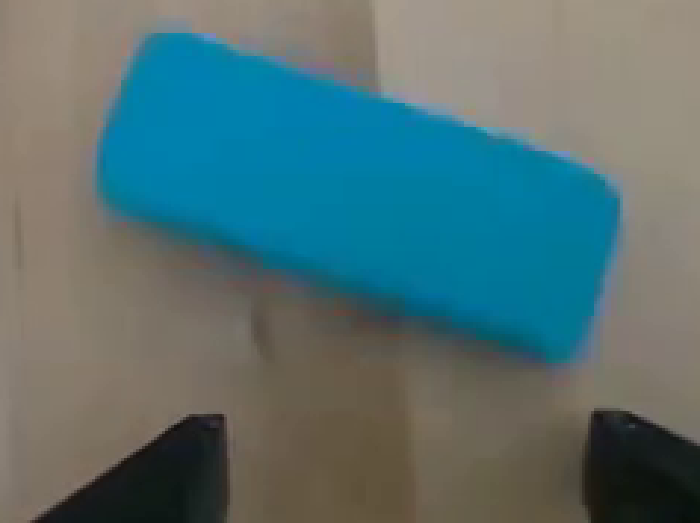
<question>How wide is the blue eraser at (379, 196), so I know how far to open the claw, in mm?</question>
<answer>21mm.</answer>
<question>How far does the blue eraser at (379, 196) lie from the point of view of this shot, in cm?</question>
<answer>10.5cm.</answer>
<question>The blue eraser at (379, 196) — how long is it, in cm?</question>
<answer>5.7cm.</answer>
